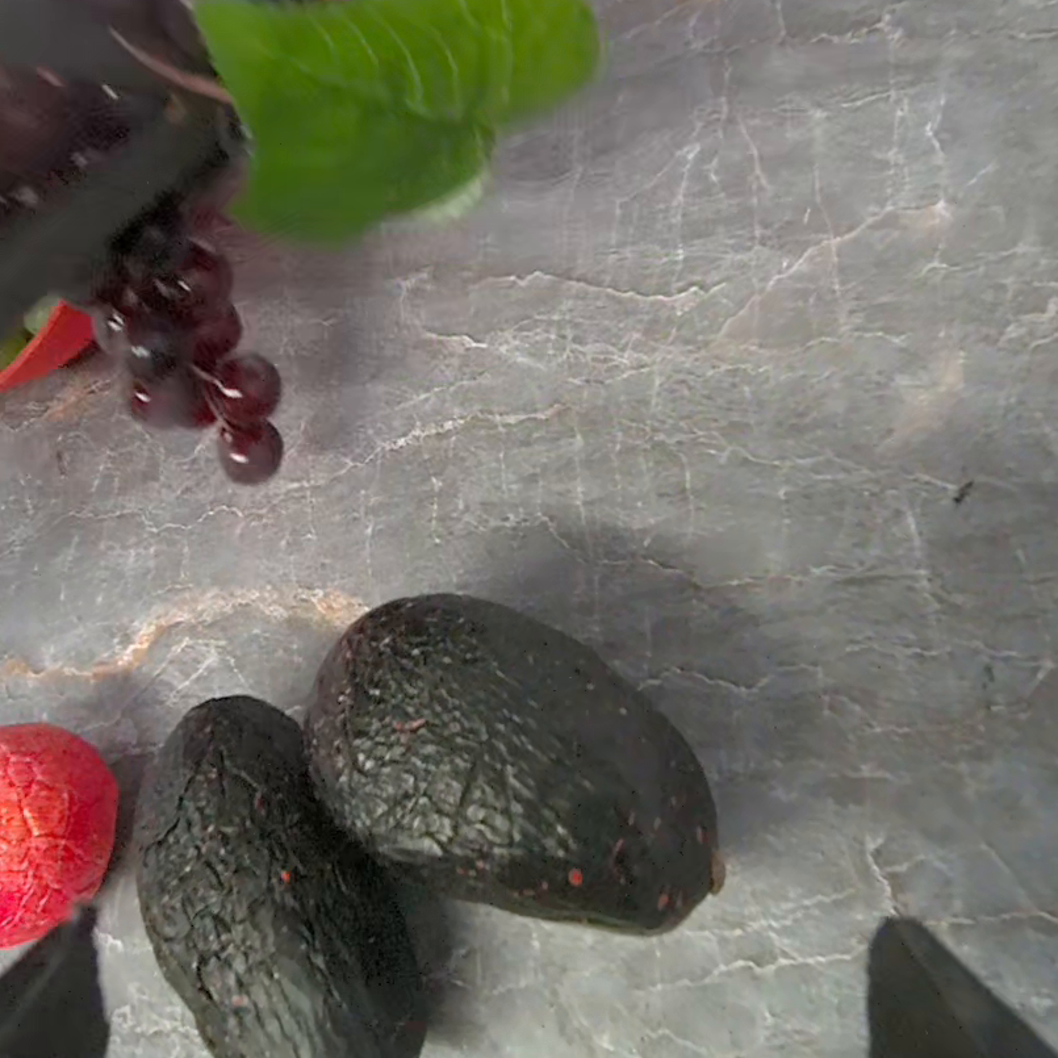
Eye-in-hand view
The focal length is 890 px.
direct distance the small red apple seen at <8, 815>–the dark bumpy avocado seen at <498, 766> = 14.8 cm
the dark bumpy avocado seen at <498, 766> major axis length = 8.7 cm
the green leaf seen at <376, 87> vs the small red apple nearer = The green leaf
